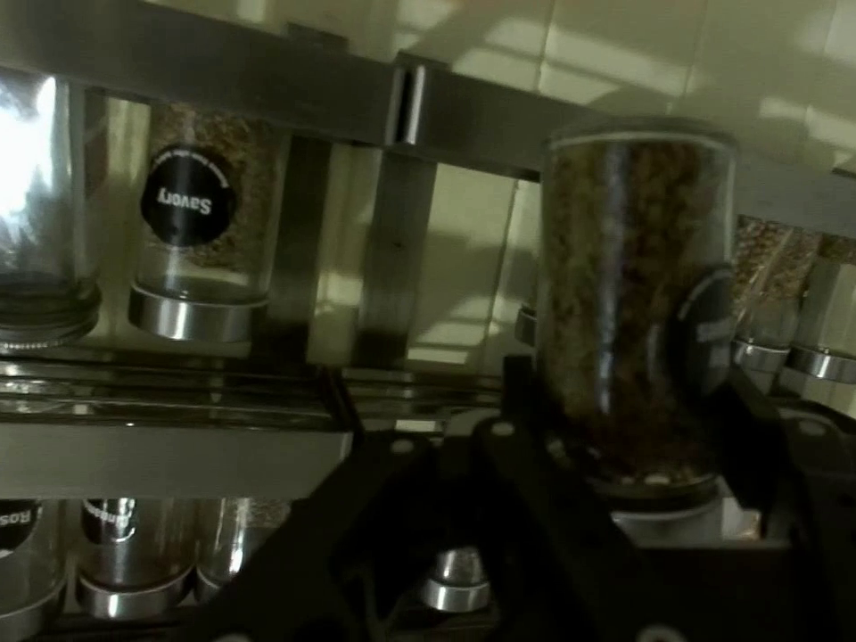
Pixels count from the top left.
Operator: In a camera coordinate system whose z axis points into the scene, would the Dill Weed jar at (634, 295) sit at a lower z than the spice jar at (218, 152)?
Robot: Yes.
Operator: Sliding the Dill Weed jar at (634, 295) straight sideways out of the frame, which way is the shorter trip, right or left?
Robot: Right.
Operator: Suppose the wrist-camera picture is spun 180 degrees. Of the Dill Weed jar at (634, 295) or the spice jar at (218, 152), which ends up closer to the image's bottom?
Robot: The spice jar.
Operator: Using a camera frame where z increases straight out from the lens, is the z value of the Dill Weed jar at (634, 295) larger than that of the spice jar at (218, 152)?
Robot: No.
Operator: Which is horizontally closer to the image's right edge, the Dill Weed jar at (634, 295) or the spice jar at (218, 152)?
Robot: The Dill Weed jar.
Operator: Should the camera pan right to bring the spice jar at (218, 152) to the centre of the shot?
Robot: No.
